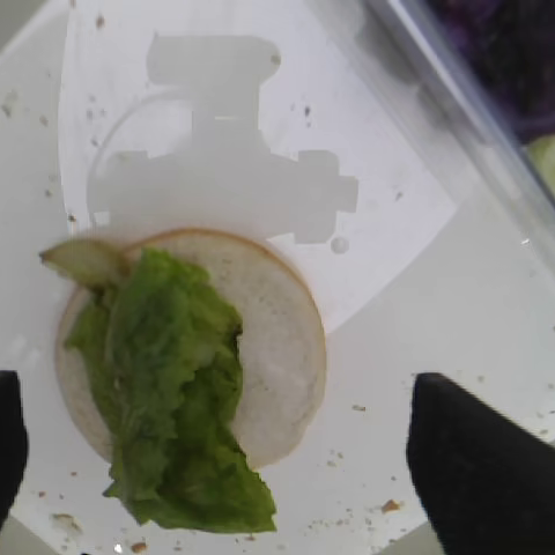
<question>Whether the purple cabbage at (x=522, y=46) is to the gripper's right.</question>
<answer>yes</answer>
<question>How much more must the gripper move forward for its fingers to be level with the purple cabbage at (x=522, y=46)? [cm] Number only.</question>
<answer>6.4</answer>
